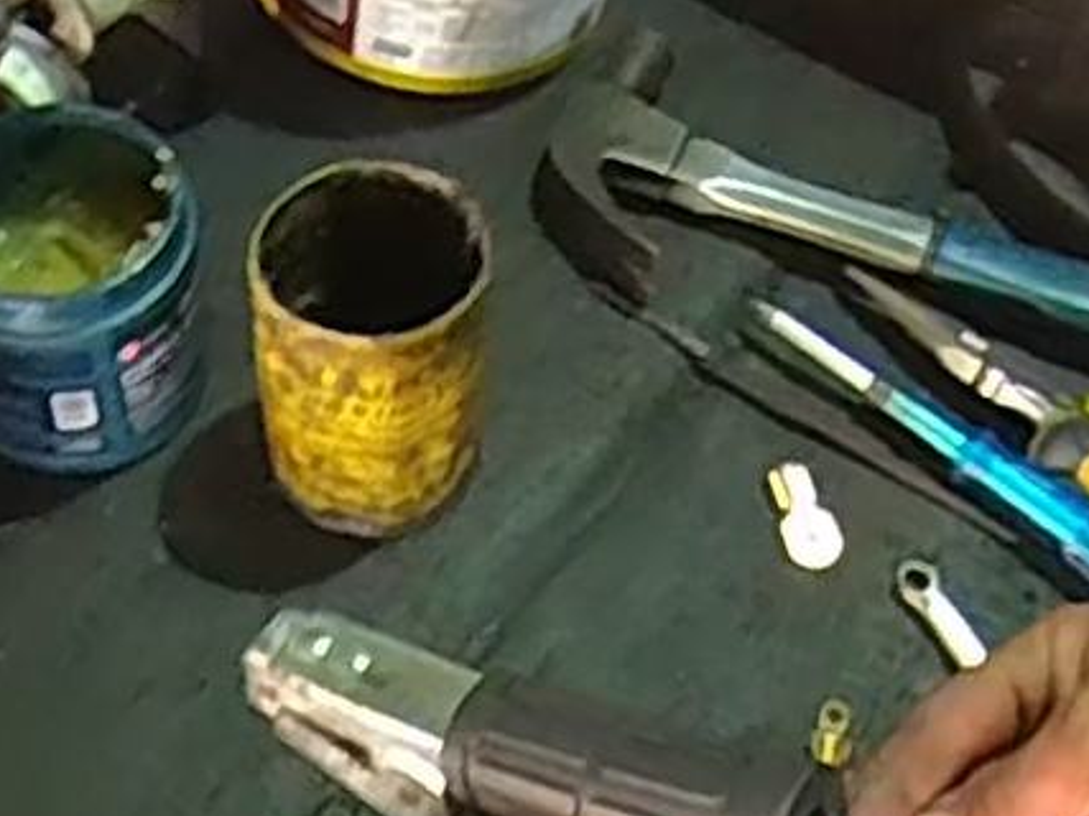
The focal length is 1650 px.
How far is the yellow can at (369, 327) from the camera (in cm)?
55.4
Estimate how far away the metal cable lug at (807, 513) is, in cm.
59.0
